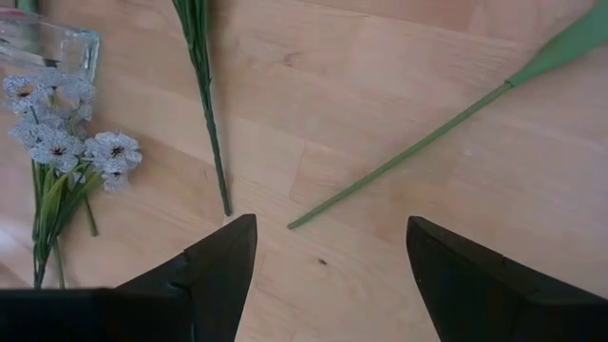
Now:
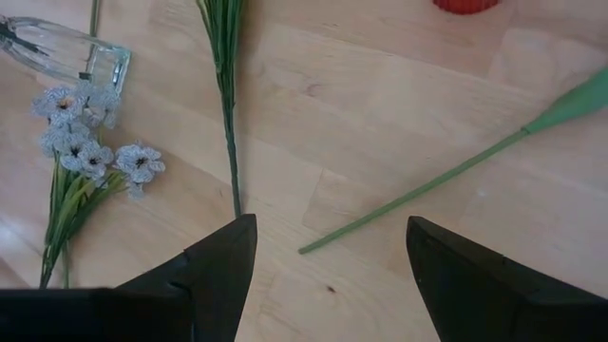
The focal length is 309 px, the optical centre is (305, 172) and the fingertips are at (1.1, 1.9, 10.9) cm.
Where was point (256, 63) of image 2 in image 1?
[229, 35]
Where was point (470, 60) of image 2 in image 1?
[451, 14]
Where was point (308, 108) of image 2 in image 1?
[286, 79]
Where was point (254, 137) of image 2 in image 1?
[233, 114]
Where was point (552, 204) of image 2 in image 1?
[541, 159]
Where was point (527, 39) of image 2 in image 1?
out of view
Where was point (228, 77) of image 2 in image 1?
[201, 52]
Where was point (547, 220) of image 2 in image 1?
[537, 176]
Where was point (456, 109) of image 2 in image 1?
[438, 67]
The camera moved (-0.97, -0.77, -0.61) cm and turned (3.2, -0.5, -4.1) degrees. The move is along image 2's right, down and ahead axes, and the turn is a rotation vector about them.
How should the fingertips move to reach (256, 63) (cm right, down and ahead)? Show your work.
Match in image 1: (229, 35)
Lens distortion: small
With the camera's turn undone = (229, 35) rotated by (-3.2, 0.5, 4.1) degrees = (243, 51)
Disparity in x = 243 - 256 = -13 px
Pixels from centre = 243 - 305 = -62 px
Depth = (focal length × move right - pixels from centre × move ahead) / disparity = (309 × (-0.97) - (-62) × (-0.61)) / (-13) = (-299.73 - 37.82) / (-13) = -337.55 / (-13) = 26.0 cm
Right of the camera = (x - centre x) × depth / focal length = (256 - 305) × 26.0 / 309 = -4.1 cm
Down from the camera = (y - centre y) × depth / focal length = (63 - 172) × 26.0 / 309 = -9.2 cm
From the fingertips = (right, down, depth) - fingertips = (-4.1, -9.2, 26.0) - (1.1, 1.9, 10.9) = (-5.2, -11.1, 15.1) cm
Between the fingers? no
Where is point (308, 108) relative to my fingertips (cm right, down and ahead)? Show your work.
Match in image 1: (286, 79)
Lens distortion: small
With the camera's turn undone = (286, 79) rotated by (-3.2, 0.5, 4.1) degrees = (295, 97)
Disparity in x = 295 - 308 = -13 px
Pixels from centre = 295 - 305 = -10 px
Depth = (focal length × move right - pixels from centre × move ahead) / disparity = (309 × (-0.97) - (-10) × (-0.61)) / (-13) = (-299.73 - 6.1) / (-13) = -305.83 / (-13) = 23.5 cm
Right of the camera = (x - centre x) × depth / focal length = (308 - 305) × 23.5 / 309 = 0.2 cm
Down from the camera = (y - centre y) × depth / focal length = (108 - 172) × 23.5 / 309 = -4.9 cm
From the fingertips = (right, down, depth) - fingertips = (0.2, -4.9, 23.5) - (1.1, 1.9, 10.9) = (-0.9, -6.8, 12.6) cm
Between the fingers? no
